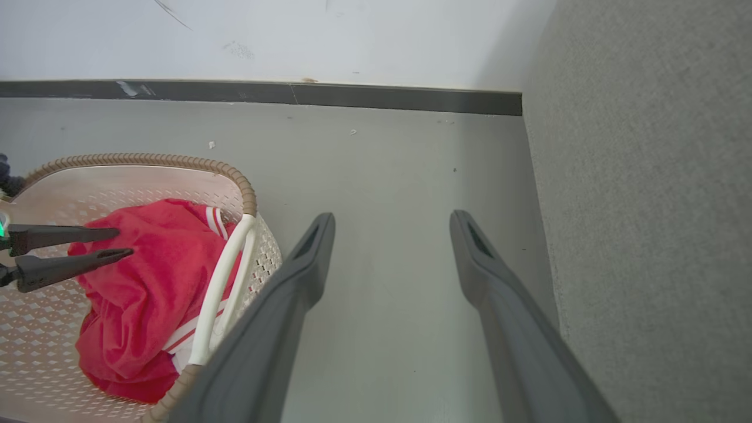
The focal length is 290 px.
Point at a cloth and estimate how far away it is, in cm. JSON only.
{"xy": [144, 289], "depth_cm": 25.8}
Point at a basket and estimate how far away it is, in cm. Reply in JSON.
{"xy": [79, 187], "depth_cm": 31.0}
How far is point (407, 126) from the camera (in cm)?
48.8
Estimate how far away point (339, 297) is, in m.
0.359
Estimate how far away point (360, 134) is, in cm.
48.6
